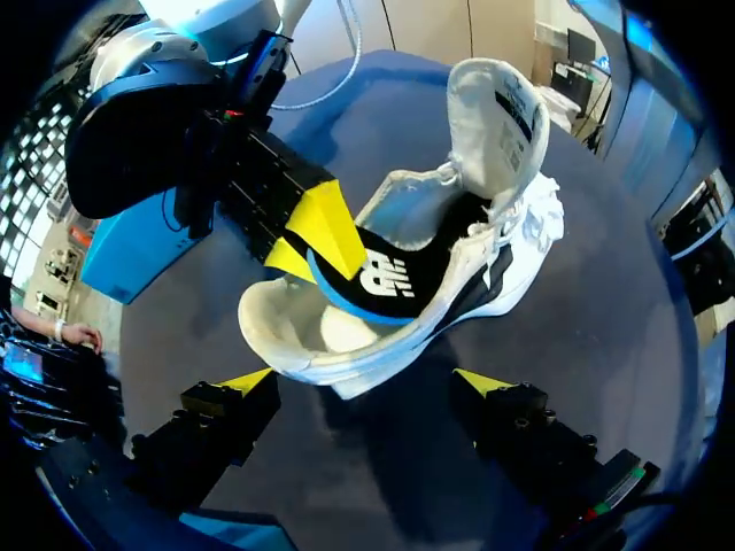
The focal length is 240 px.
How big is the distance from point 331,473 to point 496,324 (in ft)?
0.646

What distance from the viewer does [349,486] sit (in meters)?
0.155

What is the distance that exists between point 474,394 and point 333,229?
0.085 m

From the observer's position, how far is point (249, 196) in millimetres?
100

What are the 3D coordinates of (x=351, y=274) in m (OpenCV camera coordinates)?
(-0.006, -0.003, 0.102)

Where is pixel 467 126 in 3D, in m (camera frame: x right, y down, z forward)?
(0.059, -0.089, 0.110)

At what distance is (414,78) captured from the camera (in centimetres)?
41.2

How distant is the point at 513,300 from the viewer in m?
0.167

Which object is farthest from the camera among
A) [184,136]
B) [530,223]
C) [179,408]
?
[179,408]

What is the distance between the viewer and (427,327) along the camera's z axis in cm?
11.4

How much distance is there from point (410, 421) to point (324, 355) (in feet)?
0.359

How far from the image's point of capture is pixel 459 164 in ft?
0.436

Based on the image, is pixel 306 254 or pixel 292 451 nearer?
pixel 306 254

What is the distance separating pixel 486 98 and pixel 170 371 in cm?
42.8

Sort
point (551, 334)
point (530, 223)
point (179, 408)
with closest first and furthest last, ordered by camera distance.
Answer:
point (530, 223)
point (551, 334)
point (179, 408)

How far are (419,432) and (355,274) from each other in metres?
0.144

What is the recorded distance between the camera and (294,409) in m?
0.195

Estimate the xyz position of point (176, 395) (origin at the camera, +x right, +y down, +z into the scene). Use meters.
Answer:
(-0.252, 0.152, 0.223)

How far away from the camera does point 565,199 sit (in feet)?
0.709

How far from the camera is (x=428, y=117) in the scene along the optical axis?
0.326 metres

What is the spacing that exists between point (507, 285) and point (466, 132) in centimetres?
10.7

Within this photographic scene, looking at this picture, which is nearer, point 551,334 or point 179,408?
point 551,334

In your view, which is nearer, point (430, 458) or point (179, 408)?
point (430, 458)
